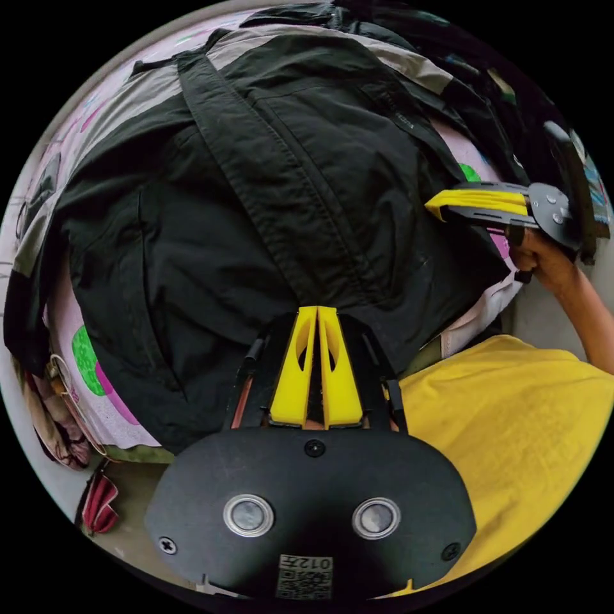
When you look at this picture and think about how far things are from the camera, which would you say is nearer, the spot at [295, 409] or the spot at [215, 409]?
spot at [295, 409]
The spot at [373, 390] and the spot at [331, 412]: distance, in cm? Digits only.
2.1
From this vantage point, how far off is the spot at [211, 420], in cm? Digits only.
17.7
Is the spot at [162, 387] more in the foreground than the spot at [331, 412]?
no
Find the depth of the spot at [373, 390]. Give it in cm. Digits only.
6.9
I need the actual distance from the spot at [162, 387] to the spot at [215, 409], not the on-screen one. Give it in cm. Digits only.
7.7
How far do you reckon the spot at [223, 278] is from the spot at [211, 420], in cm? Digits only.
16.9
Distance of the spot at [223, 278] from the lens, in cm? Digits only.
15.8
